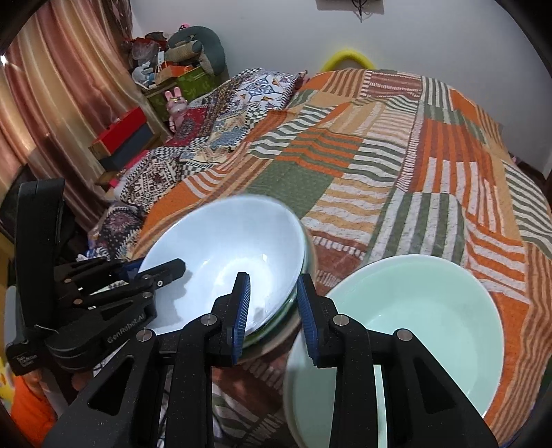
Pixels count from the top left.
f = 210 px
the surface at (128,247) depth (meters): 0.46
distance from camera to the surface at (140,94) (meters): 1.14
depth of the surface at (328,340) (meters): 0.07
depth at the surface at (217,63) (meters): 1.15
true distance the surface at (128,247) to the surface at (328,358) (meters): 0.55
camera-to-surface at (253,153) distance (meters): 0.36
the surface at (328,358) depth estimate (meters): 0.06
